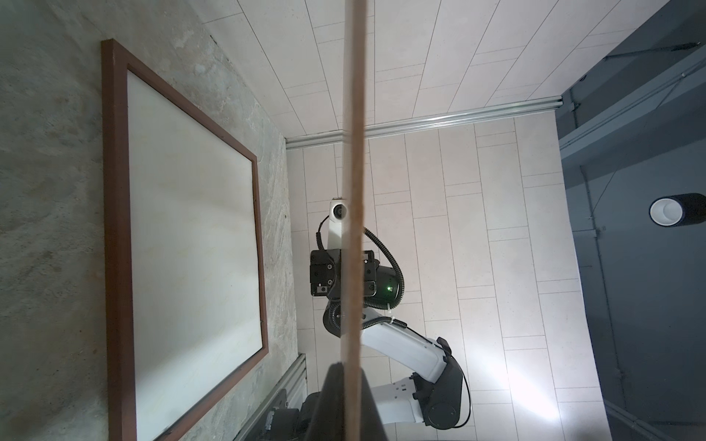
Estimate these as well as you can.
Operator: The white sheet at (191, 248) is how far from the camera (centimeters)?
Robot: Roughly 37 cm
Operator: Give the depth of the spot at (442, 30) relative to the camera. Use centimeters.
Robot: Roughly 52 cm
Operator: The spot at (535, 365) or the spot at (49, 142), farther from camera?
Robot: The spot at (535, 365)
